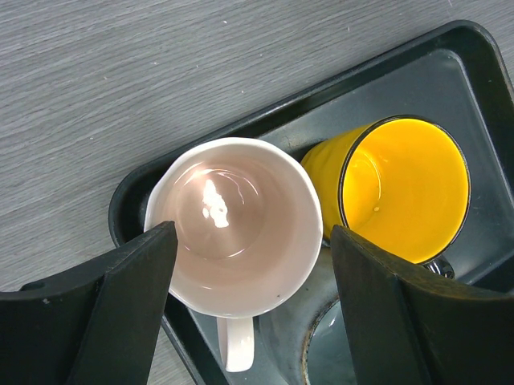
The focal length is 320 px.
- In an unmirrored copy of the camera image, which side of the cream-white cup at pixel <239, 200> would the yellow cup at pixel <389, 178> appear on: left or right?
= right
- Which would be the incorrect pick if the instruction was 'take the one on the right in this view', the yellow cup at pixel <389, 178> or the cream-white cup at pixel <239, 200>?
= the cream-white cup
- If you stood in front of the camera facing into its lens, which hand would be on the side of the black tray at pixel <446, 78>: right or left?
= left
